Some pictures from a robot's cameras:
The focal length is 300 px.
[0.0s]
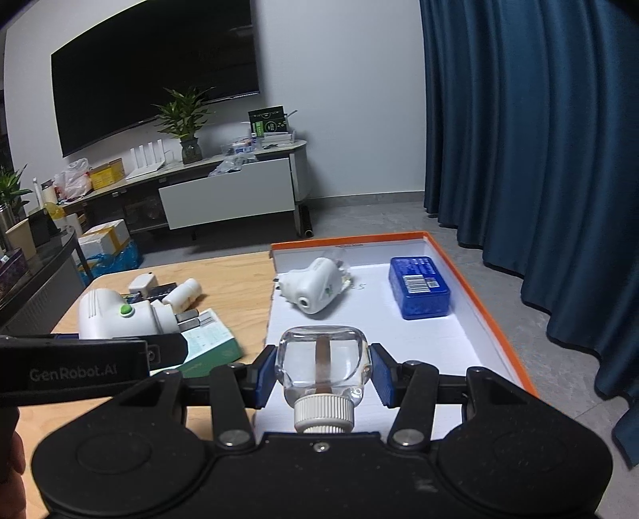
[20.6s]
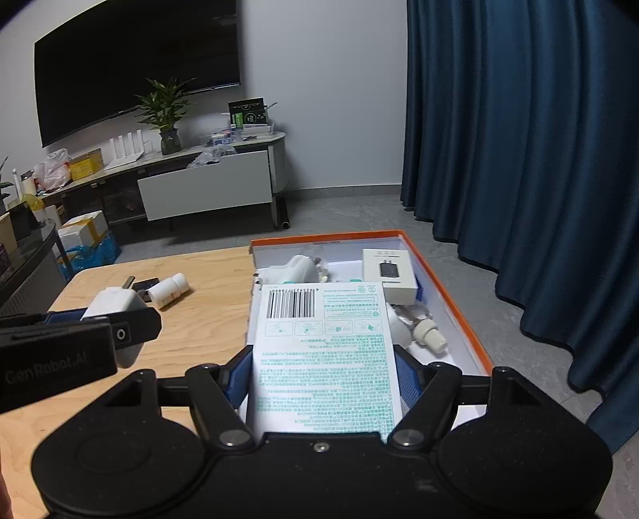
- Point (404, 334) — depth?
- approximately 26.3 cm
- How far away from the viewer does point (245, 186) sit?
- approximately 115.2 cm
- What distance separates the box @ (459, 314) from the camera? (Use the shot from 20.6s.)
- approximately 27.9 cm
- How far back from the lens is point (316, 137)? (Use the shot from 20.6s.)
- approximately 149.9 cm
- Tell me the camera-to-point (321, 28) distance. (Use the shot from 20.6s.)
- approximately 111.0 cm
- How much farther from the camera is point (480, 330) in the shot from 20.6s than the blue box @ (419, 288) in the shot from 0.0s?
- 49.9 cm
